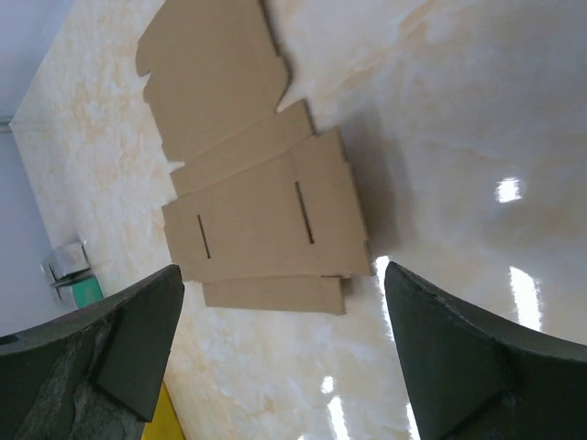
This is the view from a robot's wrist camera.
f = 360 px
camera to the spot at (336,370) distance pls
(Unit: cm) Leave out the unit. 24.8
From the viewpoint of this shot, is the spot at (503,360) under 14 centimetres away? yes
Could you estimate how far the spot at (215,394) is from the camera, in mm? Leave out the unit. 398
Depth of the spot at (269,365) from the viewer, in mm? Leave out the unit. 304
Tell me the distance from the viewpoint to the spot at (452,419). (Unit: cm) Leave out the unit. 8.9
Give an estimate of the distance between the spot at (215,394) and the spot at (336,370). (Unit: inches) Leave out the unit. 8.3
